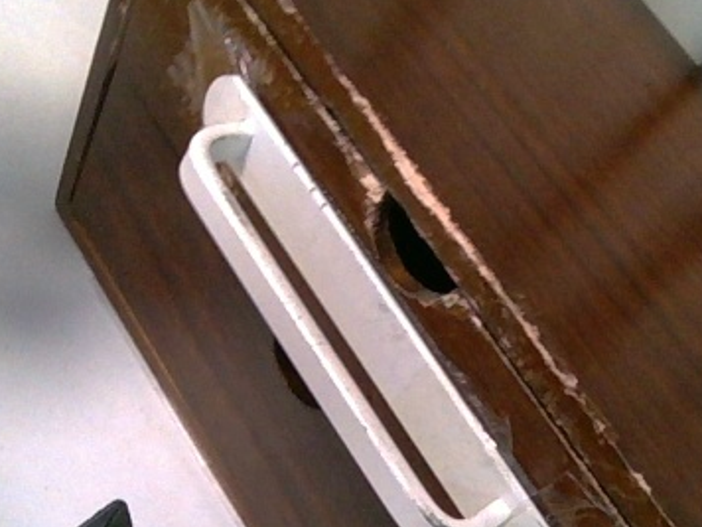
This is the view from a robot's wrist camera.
(1) What is the range offset of the spot at pixel (267, 229) behind the spot at pixel (564, 391)?
A. 6.9 cm B. 12.3 cm
Solution: A
(2) Length of the straight line joining the spot at pixel (564, 391) and the dark wooden chest located at (635, 220)?
A. 2.0 cm B. 10.7 cm C. 6.2 cm D. 3.6 cm
Solution: B
(3) What's the depth of the dark wooden chest located at (635, 220) in this frame?
A. 16.0 cm B. 30.4 cm C. 4.5 cm D. 8.5 cm
Solution: B
(4) How far into the scene is the spot at pixel (515, 269), counting from the camera?
A. 24.4 cm B. 36.2 cm C. 16.5 cm
Solution: A
